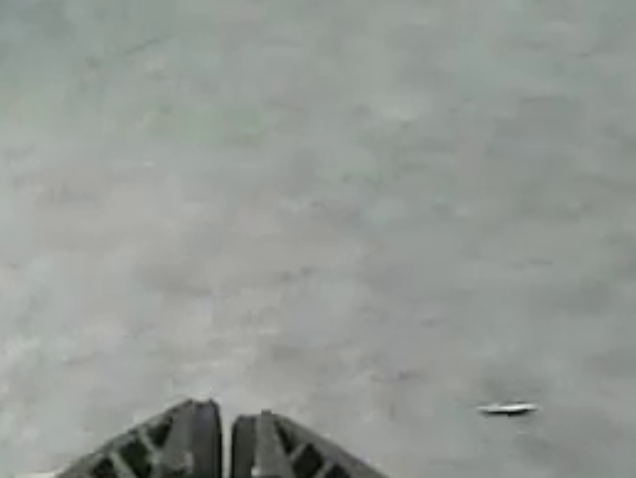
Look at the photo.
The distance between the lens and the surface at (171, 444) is 12.0 cm.
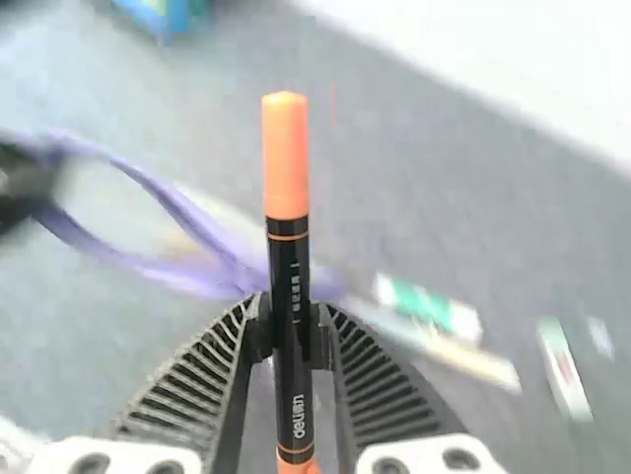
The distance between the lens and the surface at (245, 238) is 42.2 cm.
